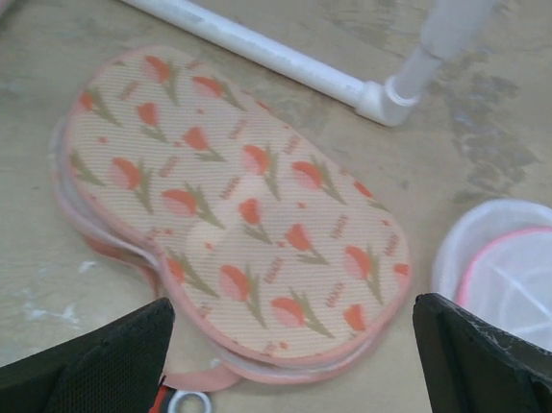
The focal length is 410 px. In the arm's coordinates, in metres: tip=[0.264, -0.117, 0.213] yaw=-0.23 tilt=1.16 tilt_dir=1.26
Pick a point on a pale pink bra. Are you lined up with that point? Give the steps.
Pale pink bra: at (203, 196)
Going straight down, the gripper lands at: (268, 338)
Offset right in the image ≈ -0.056 m
Offset up in the image ≈ 0.106 m
Image right, in the arm's axes = (cos(yaw), sin(yaw)) = (cos(-0.23), sin(-0.23)) = (0.974, -0.228)
Image up, in the arm's axes = (-sin(yaw), cos(yaw)) = (0.228, 0.974)
Move = offset right × image right + offset up × image up = -0.056 × (0.974, -0.228) + 0.106 × (0.228, 0.974) = (-0.030, 0.116) m
Target = tip + move = (0.264, -0.117) + (-0.030, 0.116) = (0.234, -0.001) m
Length of the move = √((-0.030)² + 0.116²) = 0.120 m
Lined up (within 0.02 m)? 0.120 ≥ 0.02, so no
